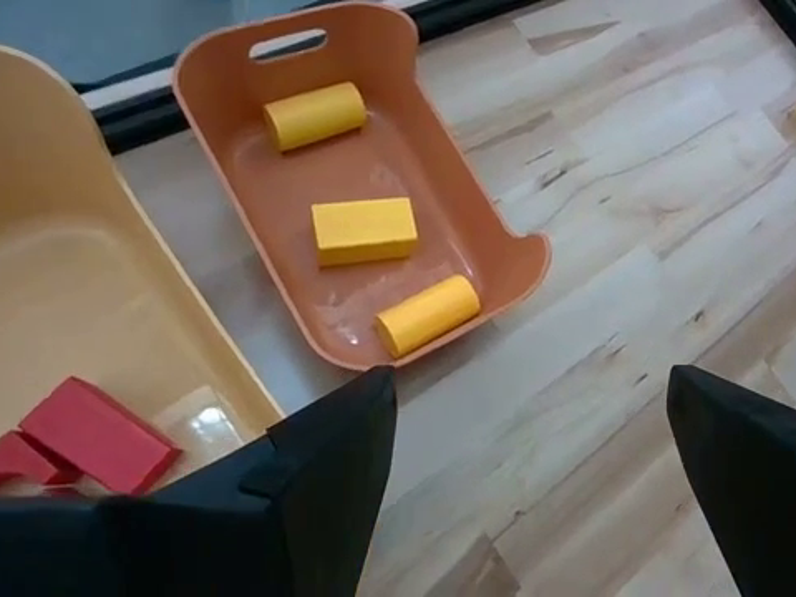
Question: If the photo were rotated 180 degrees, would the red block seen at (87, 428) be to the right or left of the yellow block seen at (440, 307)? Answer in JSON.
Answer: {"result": "right"}

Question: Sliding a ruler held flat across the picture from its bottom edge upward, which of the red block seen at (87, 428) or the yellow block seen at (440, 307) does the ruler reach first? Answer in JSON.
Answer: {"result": "the red block"}

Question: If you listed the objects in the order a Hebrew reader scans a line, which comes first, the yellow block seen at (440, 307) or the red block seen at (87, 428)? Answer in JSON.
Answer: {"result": "the yellow block"}

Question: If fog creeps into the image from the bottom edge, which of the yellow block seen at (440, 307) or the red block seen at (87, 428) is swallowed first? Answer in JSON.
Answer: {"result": "the red block"}

